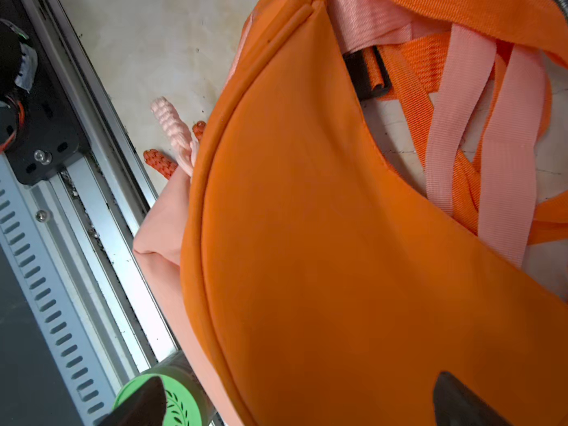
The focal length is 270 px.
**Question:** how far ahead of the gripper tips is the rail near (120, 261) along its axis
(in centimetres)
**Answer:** 15.1 cm

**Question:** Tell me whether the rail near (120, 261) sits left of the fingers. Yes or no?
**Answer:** yes

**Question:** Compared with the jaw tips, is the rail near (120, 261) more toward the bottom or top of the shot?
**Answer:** top

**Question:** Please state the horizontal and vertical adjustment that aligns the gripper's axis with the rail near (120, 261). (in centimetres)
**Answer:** left: 15.9 cm, down: 3.9 cm

